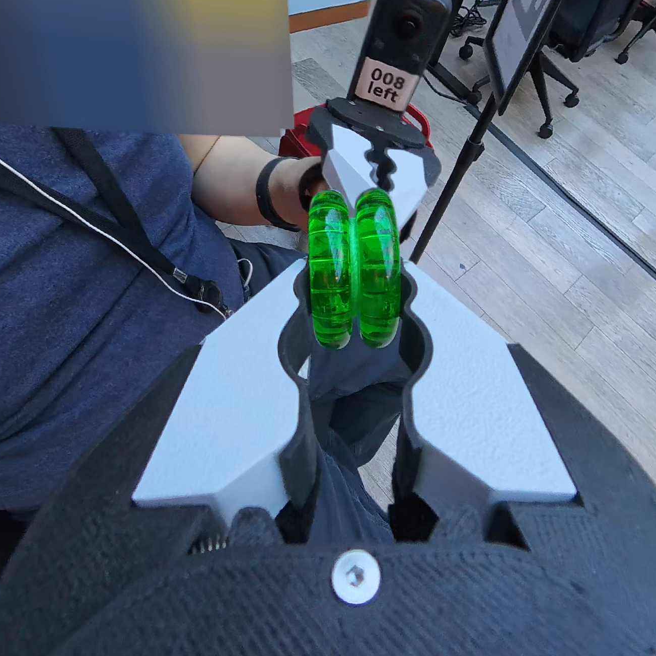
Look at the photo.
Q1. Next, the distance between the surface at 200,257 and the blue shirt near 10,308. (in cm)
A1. 16.4 cm

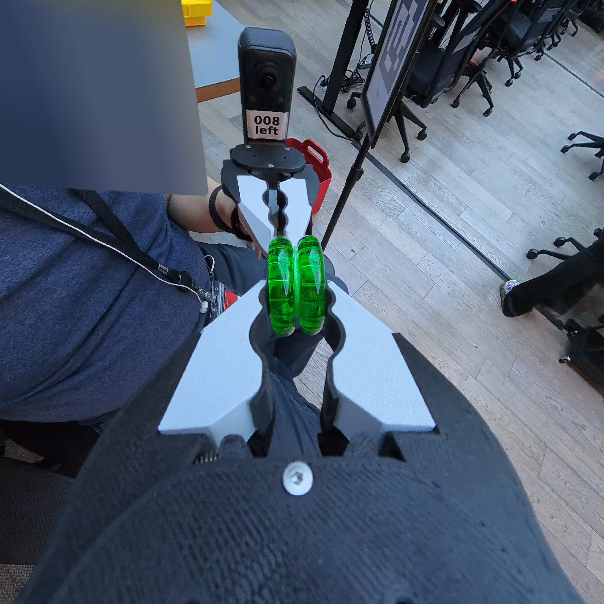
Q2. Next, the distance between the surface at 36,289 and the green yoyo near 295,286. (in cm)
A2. 26.3 cm

